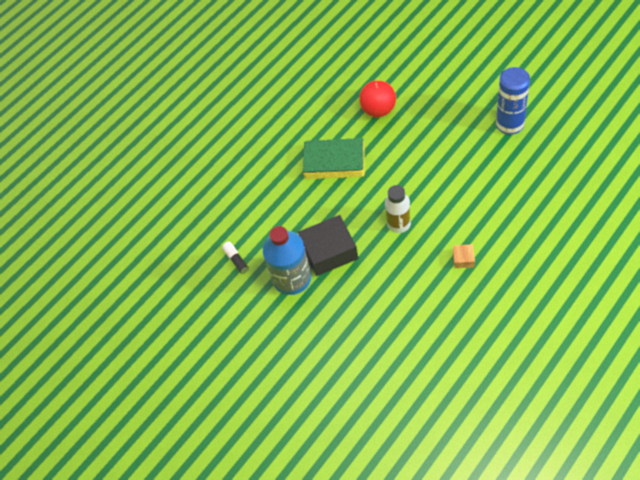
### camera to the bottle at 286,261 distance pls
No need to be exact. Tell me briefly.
Roughly 1.4 m.

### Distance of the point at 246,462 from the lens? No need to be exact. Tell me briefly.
Depth: 1.3 m.

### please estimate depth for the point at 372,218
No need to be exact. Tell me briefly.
1.6 m, roughly.

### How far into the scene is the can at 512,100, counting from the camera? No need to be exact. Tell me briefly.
Maybe 1.5 m.

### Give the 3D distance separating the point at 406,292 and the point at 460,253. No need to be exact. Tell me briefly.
About 0.1 m apart.

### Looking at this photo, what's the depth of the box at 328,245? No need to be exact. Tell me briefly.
It's 1.5 m away.

